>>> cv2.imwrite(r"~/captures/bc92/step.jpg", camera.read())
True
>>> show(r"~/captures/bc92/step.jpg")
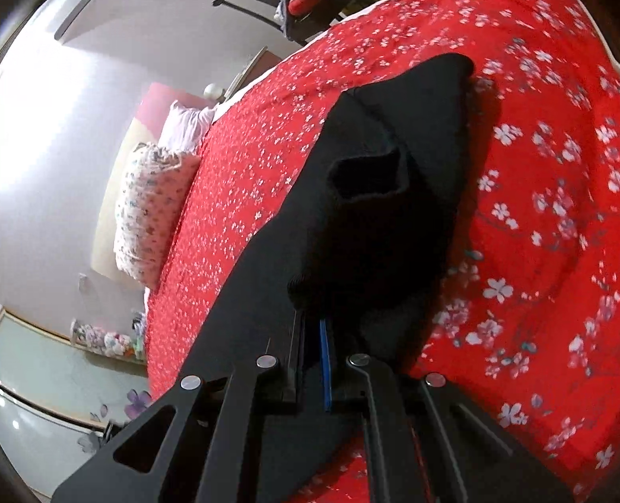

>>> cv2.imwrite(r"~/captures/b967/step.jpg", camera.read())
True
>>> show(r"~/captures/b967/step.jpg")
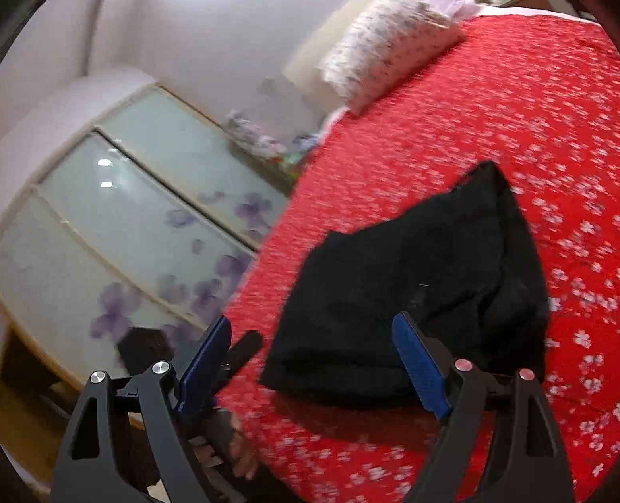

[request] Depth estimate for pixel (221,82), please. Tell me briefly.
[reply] Roughly 1707 millimeters from the viewpoint.
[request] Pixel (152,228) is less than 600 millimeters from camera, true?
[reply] No
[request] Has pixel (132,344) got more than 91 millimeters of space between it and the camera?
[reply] Yes
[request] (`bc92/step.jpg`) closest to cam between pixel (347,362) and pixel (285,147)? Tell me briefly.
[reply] Pixel (347,362), I think.
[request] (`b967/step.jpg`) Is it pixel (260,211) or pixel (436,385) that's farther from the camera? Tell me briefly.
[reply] Pixel (260,211) is deeper.
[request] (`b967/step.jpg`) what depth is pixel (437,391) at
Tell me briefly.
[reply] Around 65 millimeters.
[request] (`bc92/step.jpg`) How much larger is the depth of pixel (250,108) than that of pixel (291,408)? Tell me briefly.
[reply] My estimate is 451 millimeters.
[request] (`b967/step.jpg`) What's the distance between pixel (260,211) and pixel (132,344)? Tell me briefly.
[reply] My estimate is 2003 millimeters.
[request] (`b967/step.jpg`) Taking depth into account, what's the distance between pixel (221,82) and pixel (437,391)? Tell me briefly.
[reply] Looks like 2410 millimeters.
